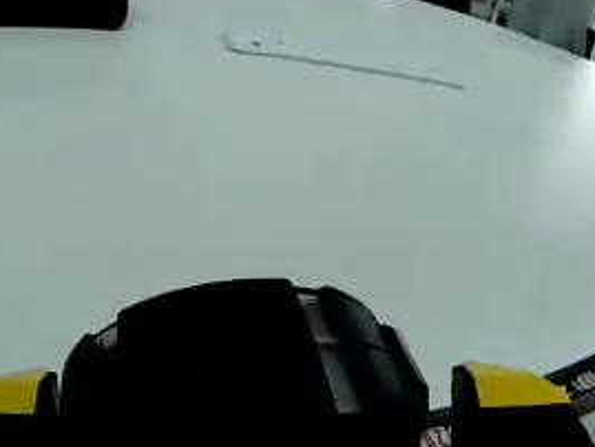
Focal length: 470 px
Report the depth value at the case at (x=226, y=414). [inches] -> 2.8 in.
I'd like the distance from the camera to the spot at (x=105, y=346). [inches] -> 3.3 in.
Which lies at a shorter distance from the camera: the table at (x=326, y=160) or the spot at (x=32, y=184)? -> The spot at (x=32, y=184).
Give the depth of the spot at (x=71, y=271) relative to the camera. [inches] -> 7.3 in.
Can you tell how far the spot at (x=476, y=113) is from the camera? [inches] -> 18.5 in.
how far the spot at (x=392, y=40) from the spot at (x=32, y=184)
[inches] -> 21.8 in.
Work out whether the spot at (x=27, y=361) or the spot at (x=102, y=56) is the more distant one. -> The spot at (x=102, y=56).
